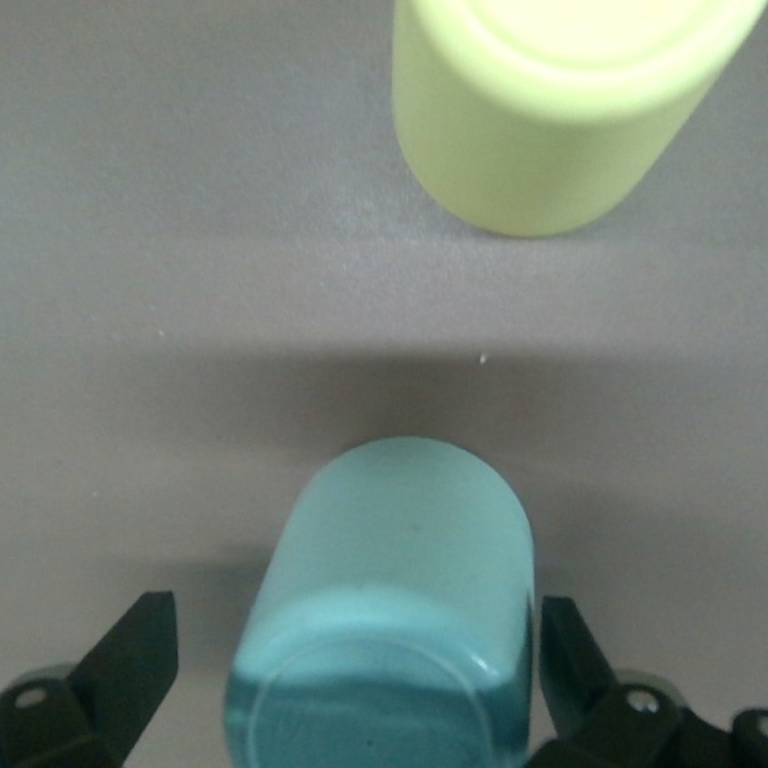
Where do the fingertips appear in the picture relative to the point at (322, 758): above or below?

above

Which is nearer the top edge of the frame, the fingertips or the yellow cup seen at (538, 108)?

the yellow cup seen at (538, 108)

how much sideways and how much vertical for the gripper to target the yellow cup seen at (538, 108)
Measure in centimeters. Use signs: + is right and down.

3.1, -11.0

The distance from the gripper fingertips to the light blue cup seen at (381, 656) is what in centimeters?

6.3

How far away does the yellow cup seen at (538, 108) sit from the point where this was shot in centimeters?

9.6

